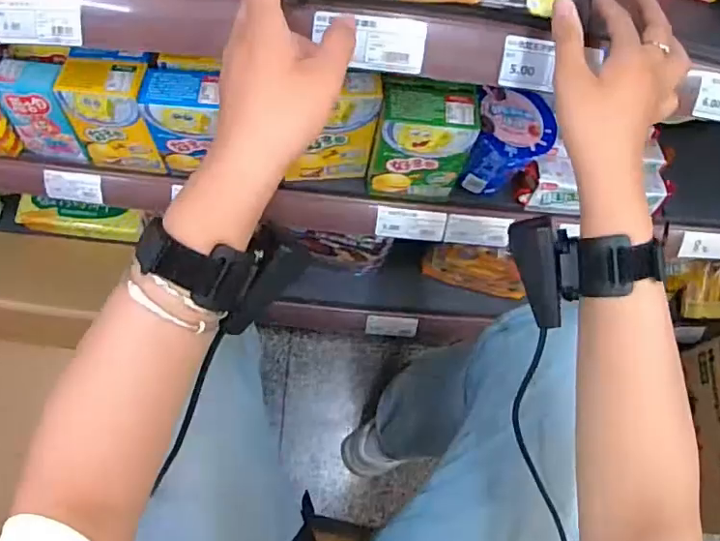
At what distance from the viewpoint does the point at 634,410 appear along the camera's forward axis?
0.325 metres

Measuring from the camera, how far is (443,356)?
86.3cm

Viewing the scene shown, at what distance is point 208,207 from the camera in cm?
29.1

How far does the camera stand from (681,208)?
69.6 cm

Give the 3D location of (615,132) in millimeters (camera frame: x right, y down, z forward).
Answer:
(148, -76, 315)

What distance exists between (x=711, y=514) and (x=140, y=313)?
888mm

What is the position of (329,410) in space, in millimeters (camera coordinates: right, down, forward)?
(-50, 232, 965)

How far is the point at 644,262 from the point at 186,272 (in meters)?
0.254

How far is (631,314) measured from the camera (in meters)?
0.325

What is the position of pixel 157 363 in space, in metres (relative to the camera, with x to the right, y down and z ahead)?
(-0.102, 0.050, 0.292)

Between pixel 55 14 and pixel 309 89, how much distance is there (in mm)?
227

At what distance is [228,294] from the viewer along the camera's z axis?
31.0 centimetres

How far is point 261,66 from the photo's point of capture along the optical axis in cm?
28.6

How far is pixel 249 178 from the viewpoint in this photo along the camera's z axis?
29.4cm

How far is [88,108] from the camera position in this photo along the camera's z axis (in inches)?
20.20
